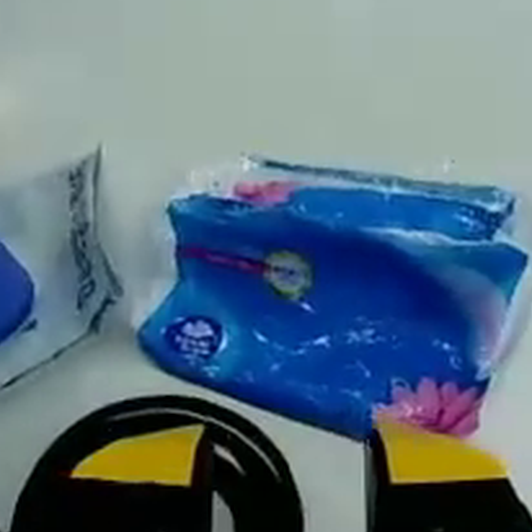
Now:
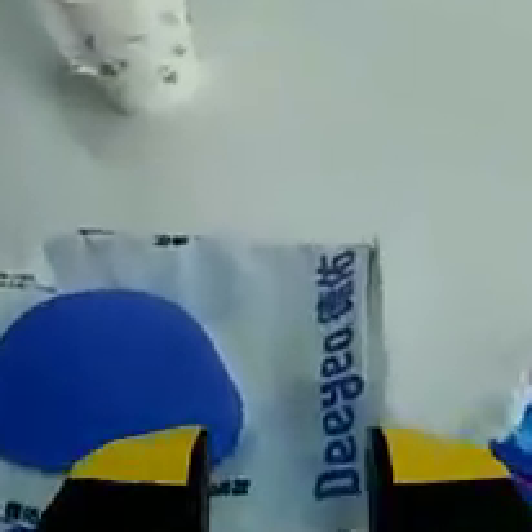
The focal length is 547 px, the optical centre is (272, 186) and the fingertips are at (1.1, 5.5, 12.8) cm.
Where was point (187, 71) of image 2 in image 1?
out of view
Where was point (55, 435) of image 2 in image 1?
out of view
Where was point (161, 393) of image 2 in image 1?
out of view
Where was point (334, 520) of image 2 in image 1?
[90, 319]
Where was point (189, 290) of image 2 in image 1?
out of view
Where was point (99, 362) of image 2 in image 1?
out of view
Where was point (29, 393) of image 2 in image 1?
out of view
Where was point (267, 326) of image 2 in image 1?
[42, 226]
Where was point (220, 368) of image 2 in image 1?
[13, 260]
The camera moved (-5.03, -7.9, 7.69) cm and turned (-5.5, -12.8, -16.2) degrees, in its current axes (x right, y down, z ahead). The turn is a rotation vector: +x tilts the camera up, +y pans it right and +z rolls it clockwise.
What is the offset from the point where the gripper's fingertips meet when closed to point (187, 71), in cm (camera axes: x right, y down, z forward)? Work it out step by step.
Match in image 1: out of view, so can't triangulate
Depth by eye ~ 28.2 cm
Right of the camera ~ -4.5 cm
Down from the camera ~ -6.1 cm
Offset = (right, down, depth) - fingertips = (-4.5, -6.1, 28.2) - (1.1, 5.5, 12.8) = (-5.6, -11.6, 15.4) cm
Between the fingers? no
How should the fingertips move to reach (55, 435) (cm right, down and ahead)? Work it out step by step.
Match in image 1: out of view, so can't triangulate
Depth by eye ~ 16.9 cm
Right of the camera ~ -7.7 cm
Down from the camera ~ 8.9 cm
Offset = (right, down, depth) - fingertips = (-7.7, 8.9, 16.9) - (1.1, 5.5, 12.8) = (-8.8, 3.4, 4.1) cm
Between the fingers? no
